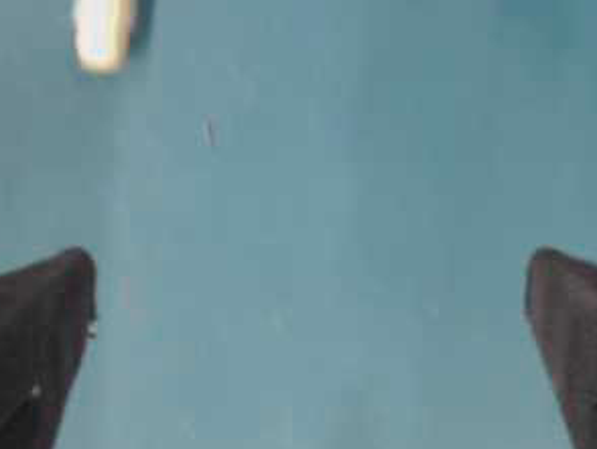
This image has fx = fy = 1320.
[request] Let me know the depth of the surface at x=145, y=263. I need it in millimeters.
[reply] 228 millimeters.
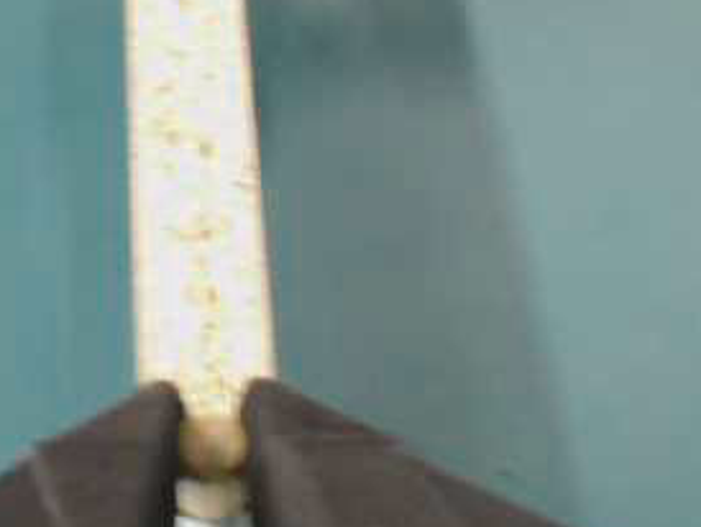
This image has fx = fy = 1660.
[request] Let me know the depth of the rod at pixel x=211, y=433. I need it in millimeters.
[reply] 157 millimeters.
